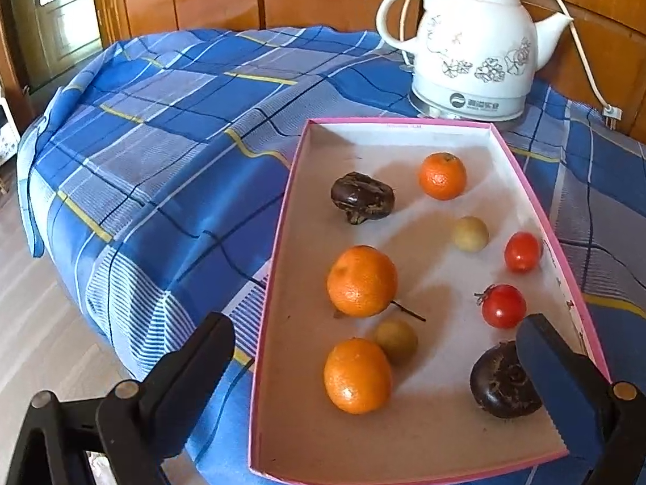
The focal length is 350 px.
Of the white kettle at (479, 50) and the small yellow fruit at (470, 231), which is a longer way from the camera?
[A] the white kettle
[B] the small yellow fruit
A
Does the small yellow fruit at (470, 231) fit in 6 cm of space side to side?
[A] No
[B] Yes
B
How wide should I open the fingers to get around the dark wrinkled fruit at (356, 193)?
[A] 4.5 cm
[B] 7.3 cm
A
